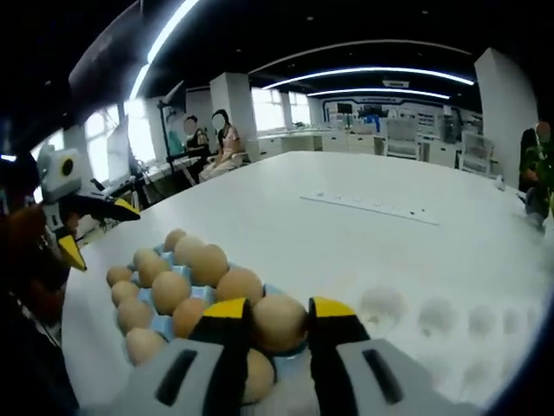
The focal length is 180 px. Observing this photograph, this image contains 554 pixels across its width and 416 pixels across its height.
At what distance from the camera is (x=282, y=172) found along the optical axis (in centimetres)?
62.6

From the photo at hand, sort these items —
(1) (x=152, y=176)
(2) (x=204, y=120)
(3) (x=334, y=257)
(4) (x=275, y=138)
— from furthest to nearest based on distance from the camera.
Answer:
(2) (x=204, y=120)
(4) (x=275, y=138)
(1) (x=152, y=176)
(3) (x=334, y=257)

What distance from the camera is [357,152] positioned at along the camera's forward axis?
2.23 m

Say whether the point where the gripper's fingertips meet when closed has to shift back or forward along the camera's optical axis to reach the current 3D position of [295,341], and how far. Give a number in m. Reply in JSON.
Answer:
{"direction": "back", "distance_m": 0.043}

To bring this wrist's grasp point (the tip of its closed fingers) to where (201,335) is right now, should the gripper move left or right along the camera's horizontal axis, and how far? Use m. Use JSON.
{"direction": "left", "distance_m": 0.044}

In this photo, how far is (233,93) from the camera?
354.8 centimetres

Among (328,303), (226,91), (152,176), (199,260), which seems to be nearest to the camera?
(328,303)

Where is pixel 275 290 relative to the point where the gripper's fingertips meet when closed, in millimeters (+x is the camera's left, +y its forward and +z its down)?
(14, 14, 8)

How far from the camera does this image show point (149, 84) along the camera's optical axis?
2.53 meters

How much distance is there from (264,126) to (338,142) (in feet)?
11.84

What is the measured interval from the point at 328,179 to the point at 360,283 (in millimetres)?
365

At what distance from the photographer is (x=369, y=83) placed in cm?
435.7

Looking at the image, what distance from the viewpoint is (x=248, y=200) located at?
42.7cm

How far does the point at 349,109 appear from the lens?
4561 millimetres

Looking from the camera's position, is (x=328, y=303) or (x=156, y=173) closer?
(x=328, y=303)

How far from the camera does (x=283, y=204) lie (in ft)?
1.26

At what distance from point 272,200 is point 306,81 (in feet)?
21.16

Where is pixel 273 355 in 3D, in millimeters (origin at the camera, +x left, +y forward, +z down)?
(4, 92, 91)

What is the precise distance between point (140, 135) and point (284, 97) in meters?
4.73

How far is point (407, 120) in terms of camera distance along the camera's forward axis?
5.234 ft

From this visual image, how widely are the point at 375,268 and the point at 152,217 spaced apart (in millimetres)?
548

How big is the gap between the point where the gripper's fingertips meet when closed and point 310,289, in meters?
0.06

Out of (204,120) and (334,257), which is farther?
(204,120)

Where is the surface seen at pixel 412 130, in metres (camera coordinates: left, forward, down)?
(-1.634, 1.616, -1.031)

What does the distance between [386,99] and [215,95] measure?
6.08 meters

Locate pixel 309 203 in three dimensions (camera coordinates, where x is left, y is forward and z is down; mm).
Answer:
(-62, 369, -23)
